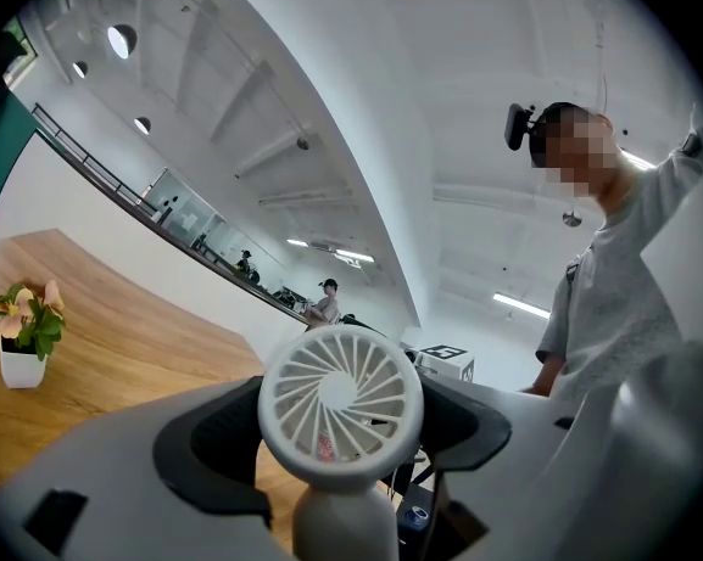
The round fan grille seen at (341, 398) appears at a camera distance of eight centimetres.
The depth at pixel (257, 179) is four hundred seventy-four centimetres.
Pixel (428, 160) lies at roughly two hundred sixteen centimetres from the camera.
The depth at pixel (350, 202) is three hundred seventy centimetres.
